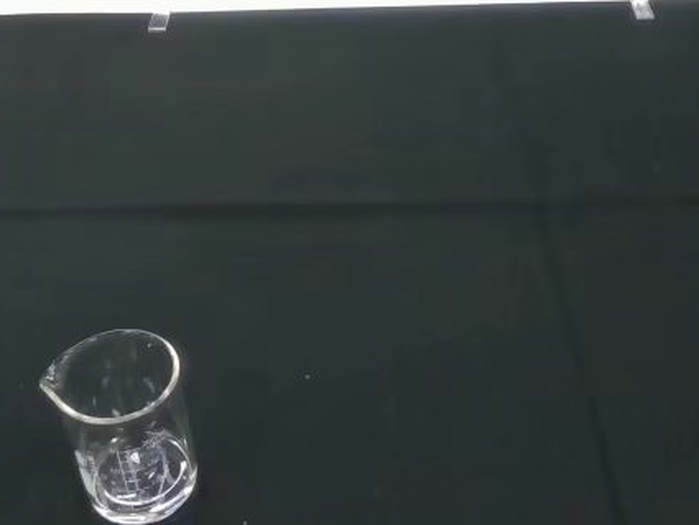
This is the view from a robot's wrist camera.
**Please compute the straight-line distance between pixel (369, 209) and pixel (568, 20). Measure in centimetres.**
about 37.7 cm

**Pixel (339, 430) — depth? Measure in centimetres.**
about 63.7 cm

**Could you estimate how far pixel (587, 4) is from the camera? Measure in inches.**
about 42.0 in

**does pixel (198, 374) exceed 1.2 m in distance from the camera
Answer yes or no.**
no

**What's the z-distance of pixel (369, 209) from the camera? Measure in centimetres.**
about 80.7 cm

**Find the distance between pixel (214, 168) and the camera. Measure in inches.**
about 33.5 in

